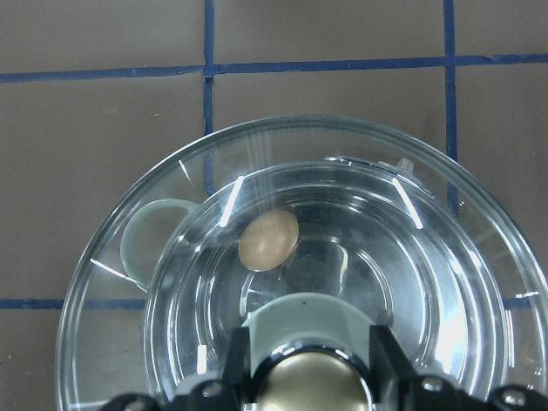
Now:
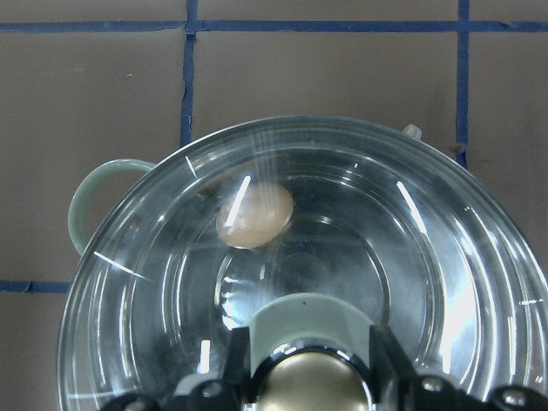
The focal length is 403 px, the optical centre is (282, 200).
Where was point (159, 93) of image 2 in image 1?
[183, 130]
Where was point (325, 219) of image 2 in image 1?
[333, 239]
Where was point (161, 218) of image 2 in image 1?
[197, 247]
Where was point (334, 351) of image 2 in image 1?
moved
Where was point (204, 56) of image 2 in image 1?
[221, 96]
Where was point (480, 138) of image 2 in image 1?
[468, 160]
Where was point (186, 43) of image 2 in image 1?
[205, 85]
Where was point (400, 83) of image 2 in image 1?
[395, 114]
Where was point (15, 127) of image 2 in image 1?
[57, 164]
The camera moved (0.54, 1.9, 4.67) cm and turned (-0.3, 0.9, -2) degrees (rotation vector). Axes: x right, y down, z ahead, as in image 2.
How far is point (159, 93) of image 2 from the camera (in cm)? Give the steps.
Match in image 1: (183, 130)
Lens distortion: small
With the camera's turn undone = (183, 130) rotated by (0.3, -0.9, 2) degrees = (179, 124)
Shift in y = 124 - 93 = 31 px
Pixels from centre = 124 - 200 = -76 px
Depth = (focal length * move down - pixels from centre * move ahead) / shift = (403 * 1.9 - (-76) * 4.67) / 31 = (765.7 - (-354.92)) / 31 = 1120.62 / 31 = 36.1 cm
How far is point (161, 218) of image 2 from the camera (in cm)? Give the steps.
Match in image 1: (197, 247)
Lens distortion: small
With the camera's turn undone = (197, 247) rotated by (0.3, -0.9, 2) degrees = (189, 242)
Shift in x = 189 - 161 = 28 px
Pixels from centre = 189 - 282 = -93 px
Depth = (focal length * move right - pixels from centre * move ahead) / shift = (403 * 0.54 - (-93) * 4.67) / 28 = (217.62 - (-434.31)) / 28 = 651.93 / 28 = 23.3 cm
